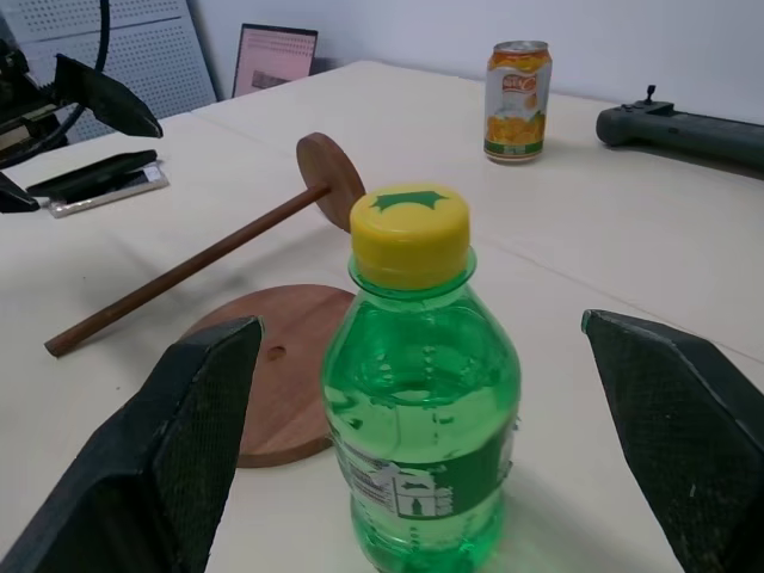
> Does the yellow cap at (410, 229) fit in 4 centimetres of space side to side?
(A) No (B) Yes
(B) Yes
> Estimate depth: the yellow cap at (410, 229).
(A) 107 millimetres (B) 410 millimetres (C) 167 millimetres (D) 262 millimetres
(A) 107 millimetres
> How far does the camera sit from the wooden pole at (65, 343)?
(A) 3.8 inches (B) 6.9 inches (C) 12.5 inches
(C) 12.5 inches
